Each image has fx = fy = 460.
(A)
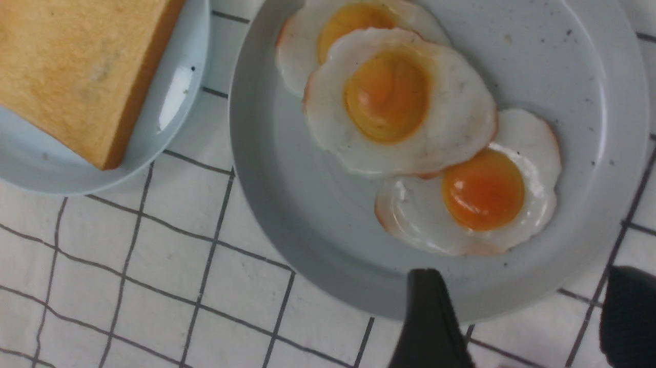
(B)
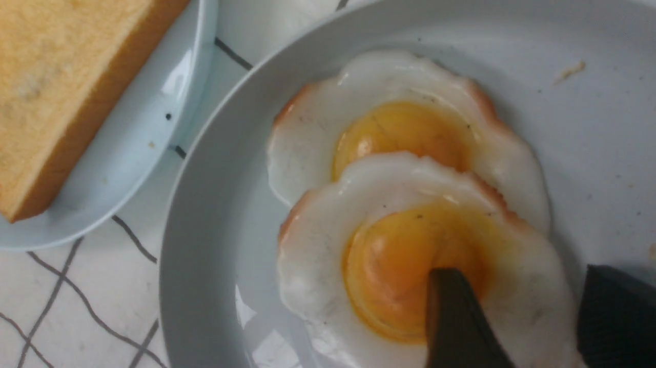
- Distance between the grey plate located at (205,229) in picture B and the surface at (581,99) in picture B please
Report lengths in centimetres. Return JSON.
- {"value_cm": 11.8}
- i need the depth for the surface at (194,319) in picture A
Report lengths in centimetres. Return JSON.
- {"value_cm": 27.0}
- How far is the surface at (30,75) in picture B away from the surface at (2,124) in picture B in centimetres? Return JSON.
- {"value_cm": 2.3}
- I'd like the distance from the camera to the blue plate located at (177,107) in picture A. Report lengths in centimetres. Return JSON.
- {"value_cm": 25.5}
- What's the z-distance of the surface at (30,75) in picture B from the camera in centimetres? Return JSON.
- {"value_cm": 15.4}
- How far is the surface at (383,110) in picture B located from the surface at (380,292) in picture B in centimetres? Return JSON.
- {"value_cm": 4.8}
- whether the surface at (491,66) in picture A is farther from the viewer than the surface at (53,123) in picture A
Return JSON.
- {"value": false}
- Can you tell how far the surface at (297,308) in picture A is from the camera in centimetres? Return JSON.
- {"value_cm": 25.5}
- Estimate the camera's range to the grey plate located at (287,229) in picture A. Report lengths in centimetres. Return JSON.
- {"value_cm": 24.7}
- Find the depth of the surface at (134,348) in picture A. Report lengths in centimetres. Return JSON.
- {"value_cm": 28.2}
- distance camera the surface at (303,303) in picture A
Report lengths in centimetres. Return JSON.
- {"value_cm": 25.4}
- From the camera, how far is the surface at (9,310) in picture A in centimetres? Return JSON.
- {"value_cm": 29.9}
